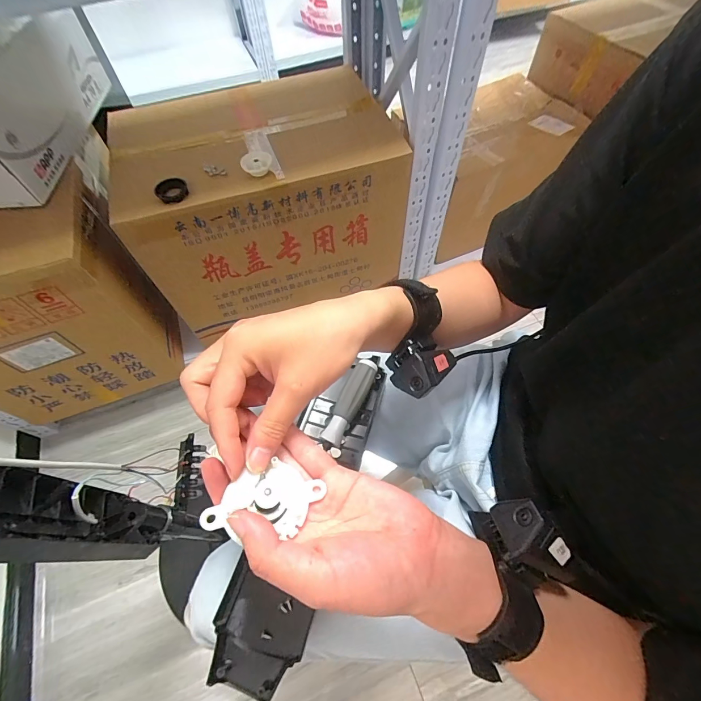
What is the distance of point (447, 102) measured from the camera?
2.087 feet

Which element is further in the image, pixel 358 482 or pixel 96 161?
pixel 96 161

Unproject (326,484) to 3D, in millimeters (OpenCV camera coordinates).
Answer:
(-15, 85, 227)

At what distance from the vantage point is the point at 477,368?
46.4cm

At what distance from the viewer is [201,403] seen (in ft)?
0.730

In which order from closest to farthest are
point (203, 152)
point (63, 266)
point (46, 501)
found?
point (46, 501) → point (63, 266) → point (203, 152)

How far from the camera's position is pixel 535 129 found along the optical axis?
3.170 feet

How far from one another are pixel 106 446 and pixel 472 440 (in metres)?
1.097

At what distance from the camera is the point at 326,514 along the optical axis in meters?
0.222

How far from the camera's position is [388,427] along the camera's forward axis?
476mm

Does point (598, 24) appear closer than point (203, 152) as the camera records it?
No

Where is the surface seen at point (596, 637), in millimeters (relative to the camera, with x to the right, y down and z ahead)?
(173, 202, 251)

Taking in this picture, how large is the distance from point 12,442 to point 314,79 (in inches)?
50.67

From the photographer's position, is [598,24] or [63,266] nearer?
[63,266]

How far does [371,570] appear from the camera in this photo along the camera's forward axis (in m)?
0.179

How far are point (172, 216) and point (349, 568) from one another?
27.08 inches

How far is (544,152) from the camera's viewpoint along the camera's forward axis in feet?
3.060

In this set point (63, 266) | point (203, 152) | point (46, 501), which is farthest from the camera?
point (203, 152)

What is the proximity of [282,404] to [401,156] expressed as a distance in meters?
0.643

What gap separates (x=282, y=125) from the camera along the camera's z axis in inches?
30.12

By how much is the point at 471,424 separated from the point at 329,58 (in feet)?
8.724

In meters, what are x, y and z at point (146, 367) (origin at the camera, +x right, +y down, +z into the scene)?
(-0.530, 0.045, 0.925)
